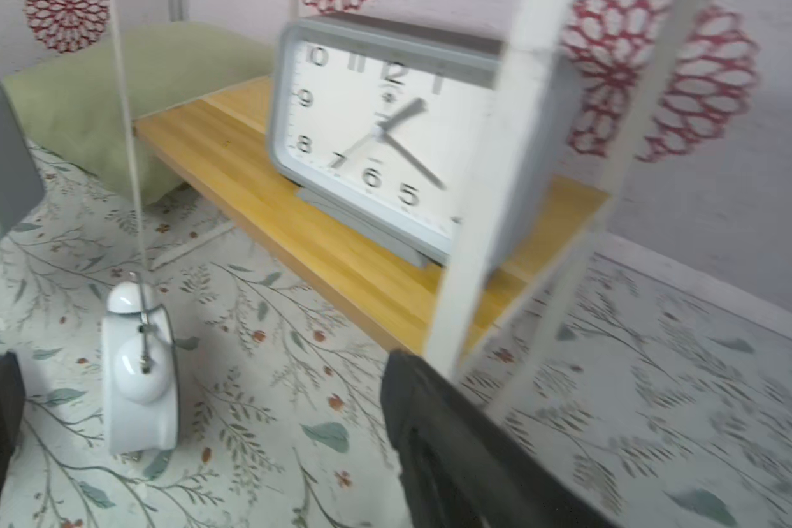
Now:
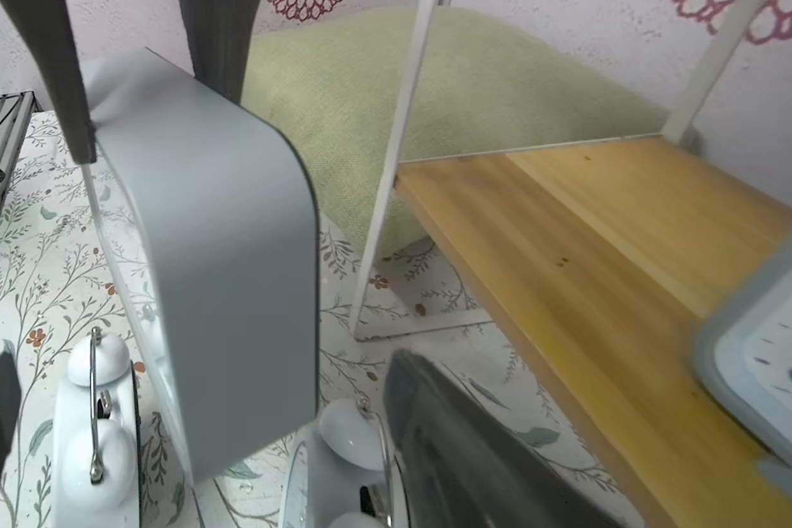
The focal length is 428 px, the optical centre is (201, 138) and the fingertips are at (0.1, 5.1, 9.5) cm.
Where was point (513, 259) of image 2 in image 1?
[200, 150]
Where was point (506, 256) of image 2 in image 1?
[197, 149]
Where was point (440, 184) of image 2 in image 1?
[161, 125]
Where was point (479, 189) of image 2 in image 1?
[185, 121]
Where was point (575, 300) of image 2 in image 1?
[231, 159]
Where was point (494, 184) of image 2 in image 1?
[194, 116]
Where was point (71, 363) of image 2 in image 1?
out of view
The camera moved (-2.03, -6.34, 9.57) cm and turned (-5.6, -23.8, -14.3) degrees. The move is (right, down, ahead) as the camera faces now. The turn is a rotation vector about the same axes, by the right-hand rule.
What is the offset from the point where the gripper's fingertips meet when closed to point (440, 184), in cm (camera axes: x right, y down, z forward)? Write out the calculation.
In image 1: (161, 125)
Lens distortion: small
With the camera's turn undone = (161, 125) rotated by (5.6, 23.8, 14.3) degrees = (353, 94)
Parallax in y = 94 - 184 = -90 px
Pixels from centre = 94 - 138 = -44 px
Depth = (focal length * move down - pixels from centre * move ahead) / parallax = (428 * (-6.34) - (-44) * 9.57) / (-90) = (-2713.52 - (-421.08)) / (-90) = -2292.44 / (-90) = 25.5 cm
Right of the camera = (x - centre x) * depth / focal length = (440 - 201) * 25.5 / 428 = 14.2 cm
Down from the camera = (y - centre y) * depth / focal length = (184 - 138) * 25.5 / 428 = 2.7 cm
From the fingertips = (right, down, depth) - fingertips = (14.2, 2.7, 25.5) - (0.1, 5.1, 9.5) = (14.1, -2.4, 16.0) cm
Between the fingers? no
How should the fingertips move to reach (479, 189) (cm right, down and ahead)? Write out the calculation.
In image 1: (185, 121)
Lens distortion: small
With the camera's turn undone = (185, 121) rotated by (5.6, 23.8, 14.3) degrees = (381, 96)
Parallax in x = 381 - 479 = -98 px
Pixels from centre = 381 - 201 = 180 px
Depth = (focal length * move right - pixels from centre * move ahead) / parallax = (428 * (-2.03) - 180 * 9.57) / (-98) = (-868.84 - 1722.6) / (-98) = -2591.44 / (-98) = 26.4 cm
Right of the camera: about 17.2 cm
Down from the camera: about 3.0 cm
From the fingertips = (right, down, depth) - fingertips = (17.2, 3.0, 26.4) - (0.1, 5.1, 9.5) = (17.1, -2.1, 16.9) cm
Between the fingers? no
